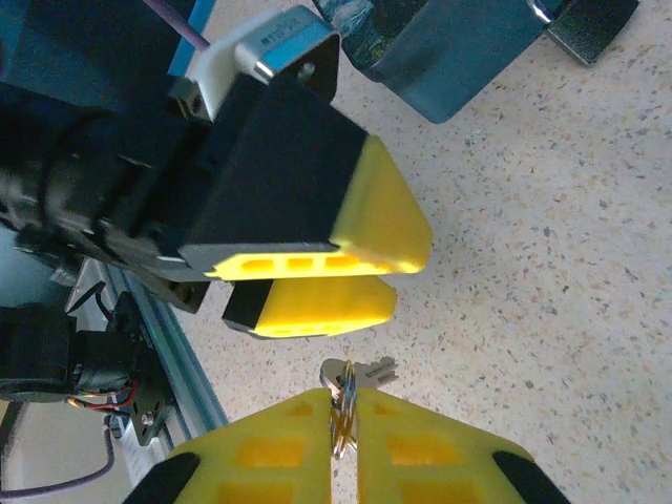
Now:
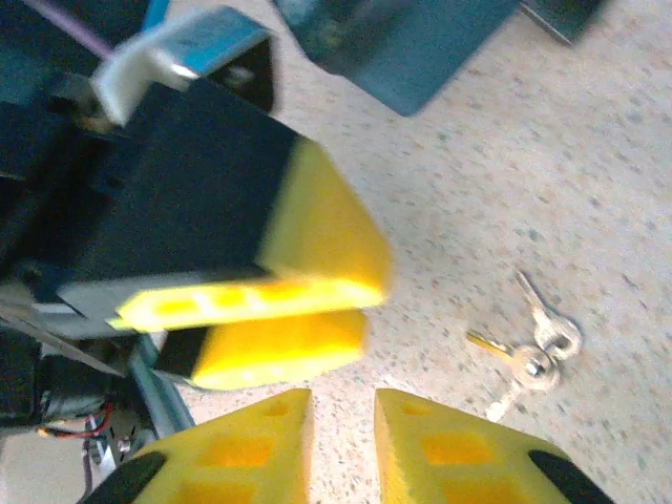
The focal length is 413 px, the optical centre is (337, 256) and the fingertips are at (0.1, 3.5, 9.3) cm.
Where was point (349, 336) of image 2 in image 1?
[383, 305]
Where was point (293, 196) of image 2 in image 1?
[360, 184]
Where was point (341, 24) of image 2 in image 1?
[389, 39]
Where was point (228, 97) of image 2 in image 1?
[304, 90]
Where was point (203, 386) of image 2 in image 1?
[261, 335]
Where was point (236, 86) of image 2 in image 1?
[305, 81]
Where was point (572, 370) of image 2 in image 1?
[576, 350]
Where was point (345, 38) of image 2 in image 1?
[390, 51]
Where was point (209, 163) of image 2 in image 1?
[292, 149]
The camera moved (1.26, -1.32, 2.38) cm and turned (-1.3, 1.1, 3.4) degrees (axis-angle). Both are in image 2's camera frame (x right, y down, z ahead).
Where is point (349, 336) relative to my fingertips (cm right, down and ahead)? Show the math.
In image 1: (383, 305)
Lens distortion: small
Without the rotation = (383, 305) rotated by (1.3, -1.1, -3.4) degrees = (377, 293)
Disparity in y = 293 - 336 = -43 px
Pixels from centre = 293 - 256 = 37 px
Depth = (focal length * move down - pixels from centre * move ahead) / disparity = (413 * (-1.32) - 37 * 2.38) / (-43) = (-545.16 - 88.06) / (-43) = -633.22 / (-43) = 14.7 cm
Right of the camera = (x - centre x) * depth / focal length = (349 - 337) * 14.7 / 413 = 0.4 cm
Down from the camera = (y - centre y) * depth / focal length = (336 - 256) * 14.7 / 413 = 2.8 cm
From the fingertips = (right, down, depth) - fingertips = (0.4, 2.8, 14.7) - (0.1, 3.5, 9.3) = (0.3, -0.7, 5.4) cm
Between the fingers? no
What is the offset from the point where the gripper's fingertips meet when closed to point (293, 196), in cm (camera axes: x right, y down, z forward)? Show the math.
In image 1: (360, 184)
Lens distortion: small
Without the rotation = (360, 184) rotated by (1.3, -1.1, -3.4) degrees = (348, 173)
Disparity in x = 348 - 293 = 55 px
Pixels from centre = 348 - 337 = 11 px
Depth = (focal length * move right - pixels from centre * move ahead) / disparity = (413 * 1.26 - 11 * 2.38) / 55 = (520.38 - 26.18) / 55 = 494.2 / 55 = 9.0 cm
Right of the camera = (x - centre x) * depth / focal length = (293 - 337) * 9.0 / 413 = -1.0 cm
Down from the camera = (y - centre y) * depth / focal length = (196 - 256) * 9.0 / 413 = -1.3 cm
From the fingertips = (right, down, depth) - fingertips = (-1.0, -1.3, 9.0) - (0.1, 3.5, 9.3) = (-1.1, -4.8, -0.3) cm
Between the fingers? no
